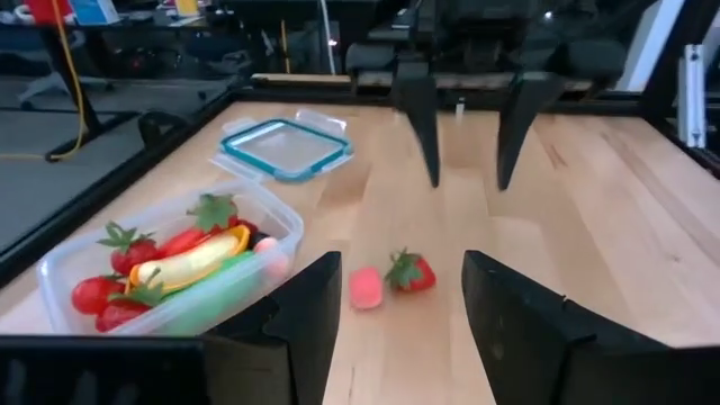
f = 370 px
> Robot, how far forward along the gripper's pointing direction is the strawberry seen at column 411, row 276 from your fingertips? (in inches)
6.1
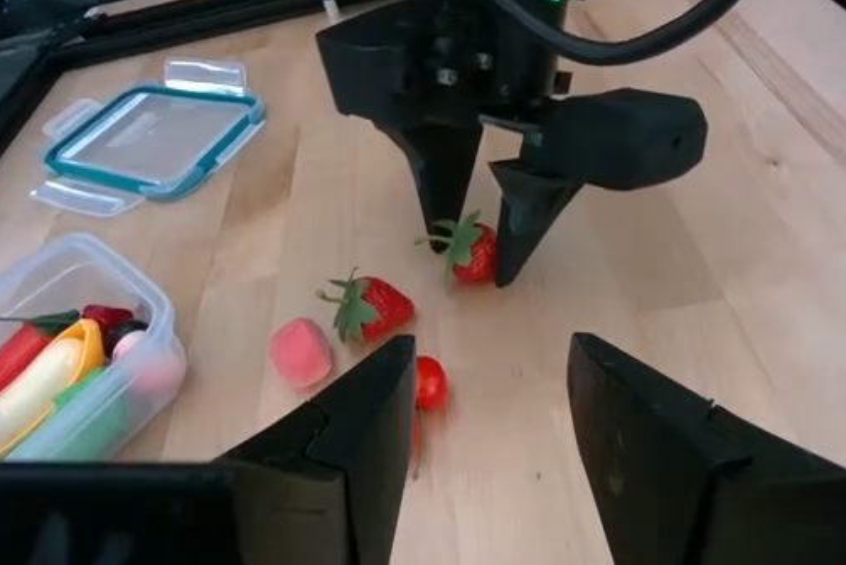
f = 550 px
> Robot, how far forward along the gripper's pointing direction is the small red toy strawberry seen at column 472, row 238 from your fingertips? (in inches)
7.0
